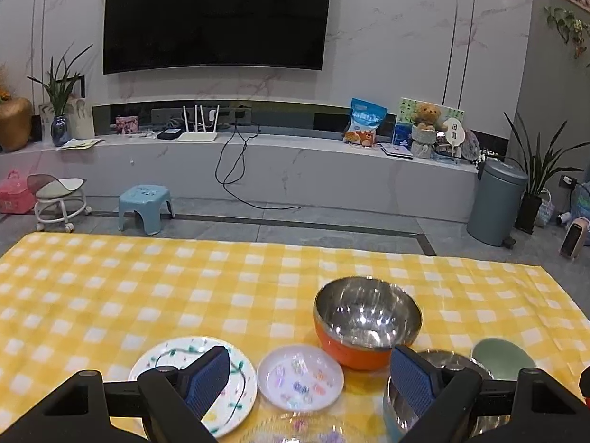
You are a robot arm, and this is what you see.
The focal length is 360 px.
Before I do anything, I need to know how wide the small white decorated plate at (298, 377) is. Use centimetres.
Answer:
9.9
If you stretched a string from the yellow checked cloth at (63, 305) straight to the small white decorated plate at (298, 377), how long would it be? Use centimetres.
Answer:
37.7
